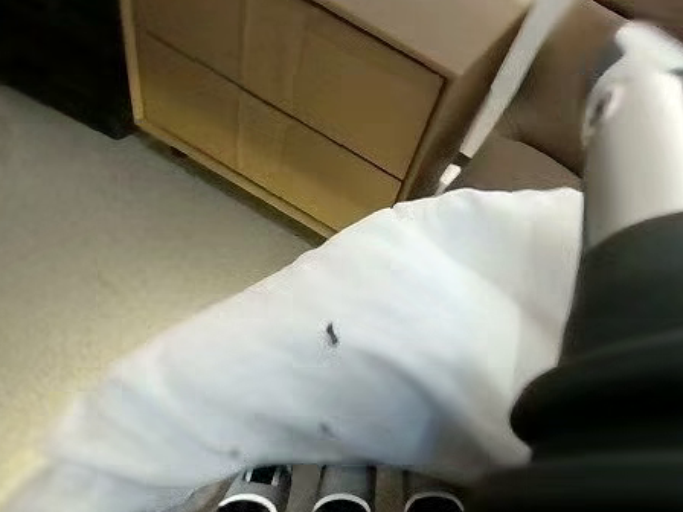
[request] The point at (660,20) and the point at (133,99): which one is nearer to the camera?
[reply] The point at (660,20)
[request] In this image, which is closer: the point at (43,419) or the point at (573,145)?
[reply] The point at (43,419)
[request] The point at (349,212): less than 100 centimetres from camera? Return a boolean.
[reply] True
